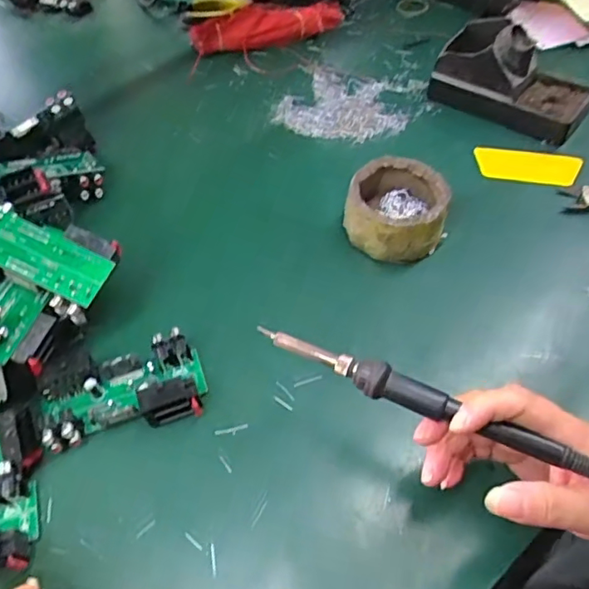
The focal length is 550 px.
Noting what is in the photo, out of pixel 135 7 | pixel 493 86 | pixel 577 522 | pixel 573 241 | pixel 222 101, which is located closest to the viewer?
pixel 577 522

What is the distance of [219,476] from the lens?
388mm

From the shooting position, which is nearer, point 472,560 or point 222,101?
point 472,560

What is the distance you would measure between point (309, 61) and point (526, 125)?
253mm

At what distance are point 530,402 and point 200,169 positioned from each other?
1.369ft

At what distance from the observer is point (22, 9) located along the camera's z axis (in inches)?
29.80

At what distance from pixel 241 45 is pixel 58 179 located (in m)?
0.294

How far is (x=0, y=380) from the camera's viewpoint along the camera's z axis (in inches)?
14.79

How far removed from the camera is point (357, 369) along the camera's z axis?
1.098 ft

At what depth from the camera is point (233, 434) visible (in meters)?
0.401

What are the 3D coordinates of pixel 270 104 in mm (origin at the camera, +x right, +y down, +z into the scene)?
(-27, -212, 618)

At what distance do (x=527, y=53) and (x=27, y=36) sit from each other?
0.618m

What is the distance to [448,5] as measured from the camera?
2.305 feet

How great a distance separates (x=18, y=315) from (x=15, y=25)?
22.00 inches

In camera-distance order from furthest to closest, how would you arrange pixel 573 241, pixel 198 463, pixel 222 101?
pixel 222 101, pixel 573 241, pixel 198 463

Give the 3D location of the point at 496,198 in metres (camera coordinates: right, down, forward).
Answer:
(0.187, -0.089, 0.522)

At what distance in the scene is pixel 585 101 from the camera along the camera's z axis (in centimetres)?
56.0

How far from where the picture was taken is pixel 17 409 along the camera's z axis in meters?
0.389

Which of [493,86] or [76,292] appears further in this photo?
[493,86]

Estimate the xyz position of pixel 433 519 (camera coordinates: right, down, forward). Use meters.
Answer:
(0.091, 0.148, 0.365)

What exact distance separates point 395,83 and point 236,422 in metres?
0.427

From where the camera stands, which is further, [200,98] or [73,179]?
[200,98]

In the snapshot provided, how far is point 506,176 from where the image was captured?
1.766 feet
